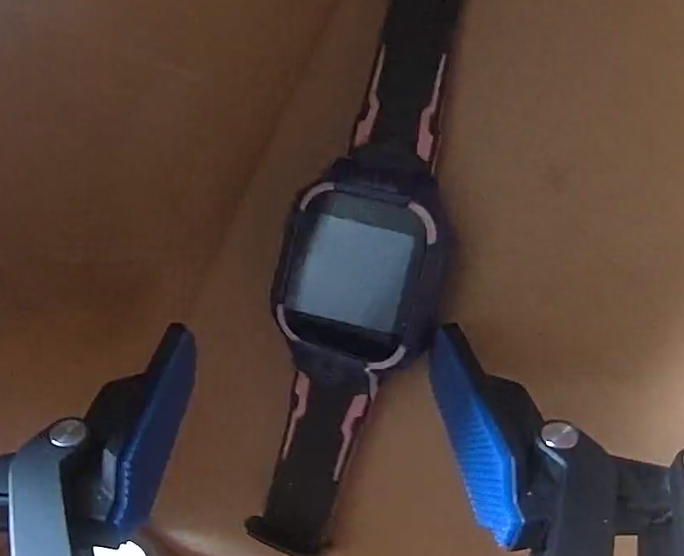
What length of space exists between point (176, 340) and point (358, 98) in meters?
0.086

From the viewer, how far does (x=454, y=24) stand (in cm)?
12.3

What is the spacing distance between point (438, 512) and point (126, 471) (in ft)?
0.341

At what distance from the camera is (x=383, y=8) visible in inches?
5.30

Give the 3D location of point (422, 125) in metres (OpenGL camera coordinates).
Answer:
(0.021, 0.038, -0.123)

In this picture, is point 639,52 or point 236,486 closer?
point 639,52

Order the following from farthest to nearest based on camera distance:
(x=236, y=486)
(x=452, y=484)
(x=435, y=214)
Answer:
(x=236, y=486) > (x=452, y=484) > (x=435, y=214)

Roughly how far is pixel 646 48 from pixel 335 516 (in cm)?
17.0

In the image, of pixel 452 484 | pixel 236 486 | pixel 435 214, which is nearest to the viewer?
pixel 435 214

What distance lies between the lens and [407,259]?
11.6cm

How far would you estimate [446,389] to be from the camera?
0.352 ft

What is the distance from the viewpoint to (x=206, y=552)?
16.9 cm

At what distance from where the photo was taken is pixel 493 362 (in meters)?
0.136

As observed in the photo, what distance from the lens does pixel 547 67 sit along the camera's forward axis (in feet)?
0.412

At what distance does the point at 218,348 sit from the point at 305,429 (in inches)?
1.65

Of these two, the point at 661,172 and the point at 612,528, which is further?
the point at 661,172

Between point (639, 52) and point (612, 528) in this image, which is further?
point (639, 52)

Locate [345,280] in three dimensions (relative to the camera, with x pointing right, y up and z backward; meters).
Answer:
(0.001, -0.001, -0.120)

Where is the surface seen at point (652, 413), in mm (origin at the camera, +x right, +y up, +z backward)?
(90, -42, -123)

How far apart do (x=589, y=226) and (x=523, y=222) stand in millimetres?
19

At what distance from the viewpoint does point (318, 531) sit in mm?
145

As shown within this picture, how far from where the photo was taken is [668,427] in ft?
0.398
